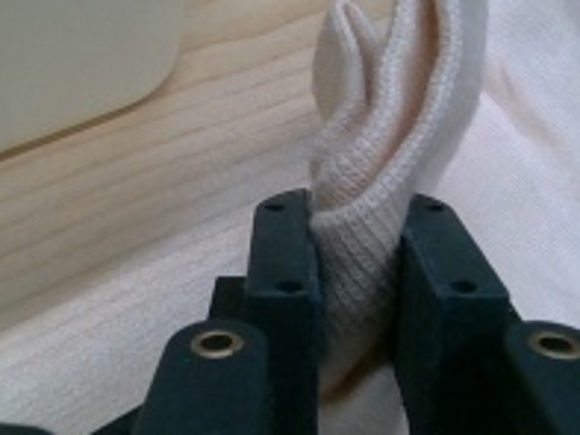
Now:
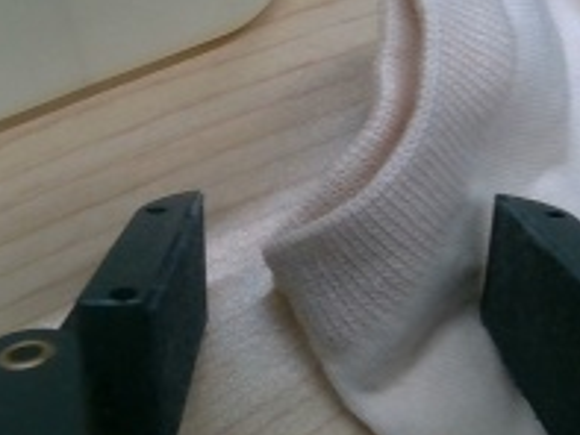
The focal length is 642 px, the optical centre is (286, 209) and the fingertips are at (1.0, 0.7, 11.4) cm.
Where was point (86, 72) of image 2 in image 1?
[10, 136]
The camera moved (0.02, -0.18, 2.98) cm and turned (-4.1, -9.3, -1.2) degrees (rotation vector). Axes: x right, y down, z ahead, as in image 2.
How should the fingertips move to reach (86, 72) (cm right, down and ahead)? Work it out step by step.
Match in image 1: (10, 136)
Lens distortion: small
Corrected for the turn = (10, 136) rotated by (4.1, 9.3, 1.2) degrees = (126, 90)
Disparity in x = 126 - 86 = 40 px
Pixels from centre = 126 - 286 = -160 px
Depth = (focal length * move right - pixels from centre * move ahead) / disparity = (642 * 0.02 - (-160) * 2.98) / 40 = (12.84 - (-476.8)) / 40 = 489.64 / 40 = 12.2 cm
Right of the camera = (x - centre x) * depth / focal length = (86 - 286) * 12.2 / 642 = -3.8 cm
Down from the camera = (y - centre y) * depth / focal length = (72 - 209) * 12.2 / 642 = -2.6 cm
Offset = (right, down, depth) - fingertips = (-3.8, -2.6, 12.2) - (1.0, 0.7, 11.4) = (-4.8, -3.3, 0.8) cm
Between the fingers? no
